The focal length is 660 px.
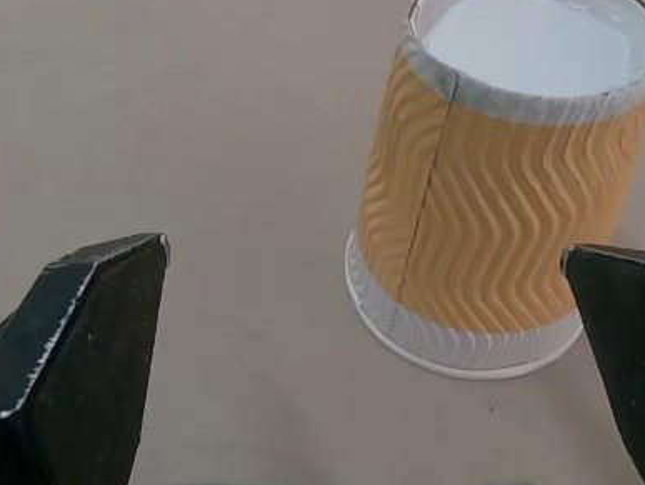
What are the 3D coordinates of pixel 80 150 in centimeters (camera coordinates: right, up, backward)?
(-8.5, 3.3, -23.2)

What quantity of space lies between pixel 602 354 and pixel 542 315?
0.250ft

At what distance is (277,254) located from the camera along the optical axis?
204 mm

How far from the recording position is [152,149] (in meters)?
0.233

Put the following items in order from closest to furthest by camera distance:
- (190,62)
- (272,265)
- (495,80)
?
(495,80), (272,265), (190,62)

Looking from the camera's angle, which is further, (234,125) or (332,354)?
(234,125)

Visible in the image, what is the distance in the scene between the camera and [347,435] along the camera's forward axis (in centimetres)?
16.7

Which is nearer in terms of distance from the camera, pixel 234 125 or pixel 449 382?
pixel 449 382

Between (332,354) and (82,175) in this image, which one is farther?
(82,175)

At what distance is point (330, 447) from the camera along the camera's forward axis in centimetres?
16.4

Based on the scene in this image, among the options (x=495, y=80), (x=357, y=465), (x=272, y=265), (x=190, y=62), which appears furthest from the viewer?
(x=190, y=62)

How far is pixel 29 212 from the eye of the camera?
0.698 feet

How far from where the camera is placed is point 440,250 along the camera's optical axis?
0.159 meters

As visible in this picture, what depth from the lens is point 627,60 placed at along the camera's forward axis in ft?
0.452

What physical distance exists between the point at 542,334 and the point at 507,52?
0.250 ft

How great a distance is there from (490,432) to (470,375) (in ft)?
0.054

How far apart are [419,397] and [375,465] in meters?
0.022

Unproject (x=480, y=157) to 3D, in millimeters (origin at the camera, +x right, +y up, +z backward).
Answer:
(34, 18, -141)

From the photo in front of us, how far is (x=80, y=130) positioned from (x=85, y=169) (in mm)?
21

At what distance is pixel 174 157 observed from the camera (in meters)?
0.231

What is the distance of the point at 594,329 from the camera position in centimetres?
9.7

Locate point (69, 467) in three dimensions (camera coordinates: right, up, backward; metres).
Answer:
(-0.025, -0.022, -0.065)
